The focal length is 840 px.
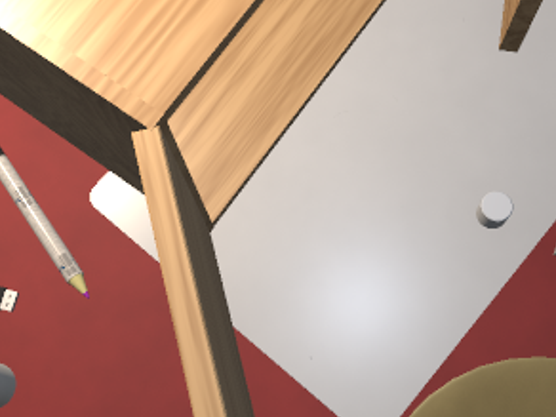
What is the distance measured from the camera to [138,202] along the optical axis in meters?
0.608

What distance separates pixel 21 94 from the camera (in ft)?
1.867

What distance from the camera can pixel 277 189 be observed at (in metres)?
0.606

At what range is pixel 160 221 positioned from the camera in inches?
15.35

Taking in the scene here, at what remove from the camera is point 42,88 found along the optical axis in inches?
19.57

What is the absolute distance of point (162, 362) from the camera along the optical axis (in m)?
0.575

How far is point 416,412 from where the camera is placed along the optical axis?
543mm

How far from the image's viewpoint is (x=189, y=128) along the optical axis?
61.2 centimetres
